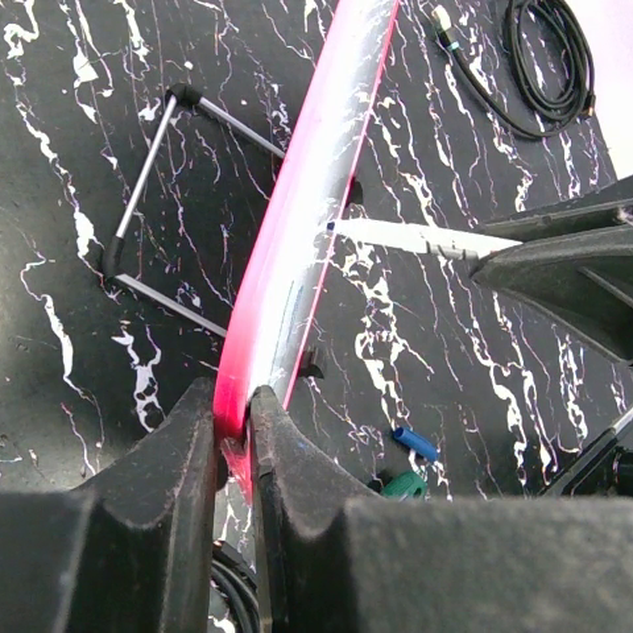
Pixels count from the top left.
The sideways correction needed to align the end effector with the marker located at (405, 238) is 2.4 inches right.
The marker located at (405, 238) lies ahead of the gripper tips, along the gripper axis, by 2.9 inches.
